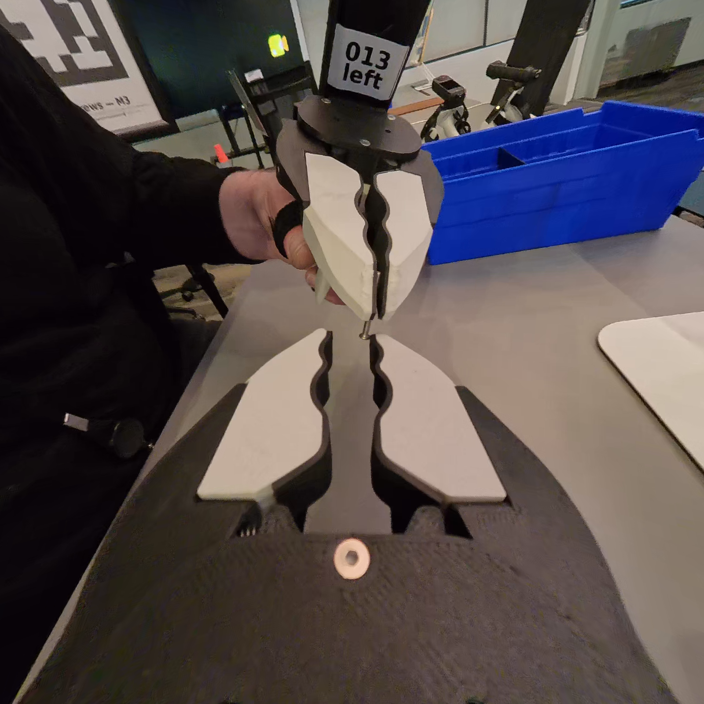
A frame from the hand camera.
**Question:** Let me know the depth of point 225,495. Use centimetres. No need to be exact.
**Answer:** 6

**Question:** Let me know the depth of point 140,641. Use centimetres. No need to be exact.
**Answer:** 4

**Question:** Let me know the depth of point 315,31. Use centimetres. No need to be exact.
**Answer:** 359

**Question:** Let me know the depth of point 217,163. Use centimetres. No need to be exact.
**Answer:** 341

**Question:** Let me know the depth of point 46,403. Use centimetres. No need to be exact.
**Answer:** 20

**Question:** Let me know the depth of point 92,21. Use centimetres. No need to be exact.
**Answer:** 51

